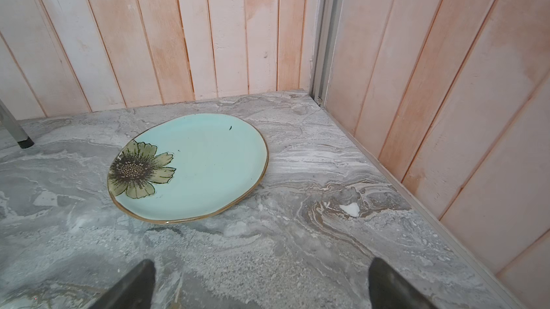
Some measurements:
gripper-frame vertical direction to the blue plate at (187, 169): down
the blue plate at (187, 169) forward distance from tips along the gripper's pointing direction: 19.5 centimeters
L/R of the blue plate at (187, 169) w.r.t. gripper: left
